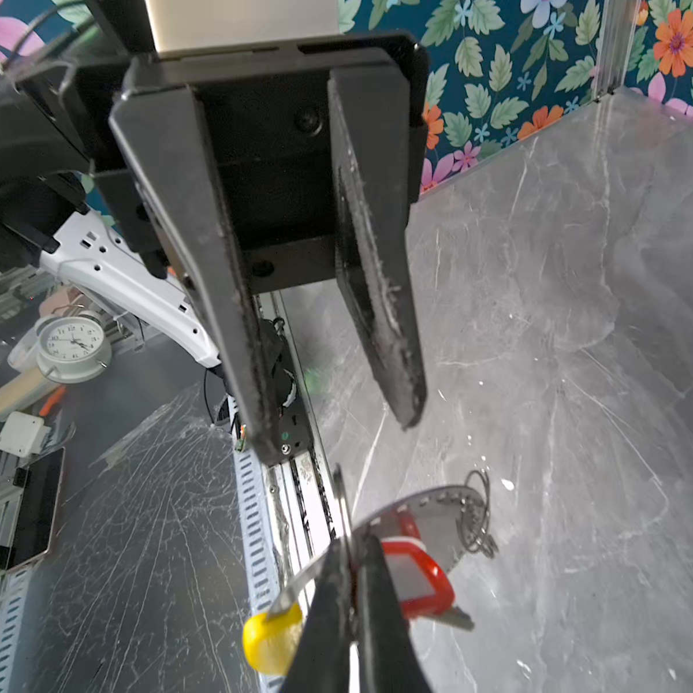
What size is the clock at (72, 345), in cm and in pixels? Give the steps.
Physical size: about 11.9 cm
Endpoints: (68, 316), (78, 381)
Size in the image = sqrt((78 - 68)^2 + (381 - 316)^2) = 66 px
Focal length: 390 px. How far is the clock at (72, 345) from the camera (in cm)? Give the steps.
Depth = focal length * physical size / size in the image = 390 * 11.9 / 66 = 70.3 cm
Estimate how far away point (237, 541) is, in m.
0.486
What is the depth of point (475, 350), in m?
0.527
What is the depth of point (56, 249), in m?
0.370
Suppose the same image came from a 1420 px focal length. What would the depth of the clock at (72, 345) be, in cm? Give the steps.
Depth = focal length * physical size / size in the image = 1420 * 11.9 / 66 = 256.0 cm
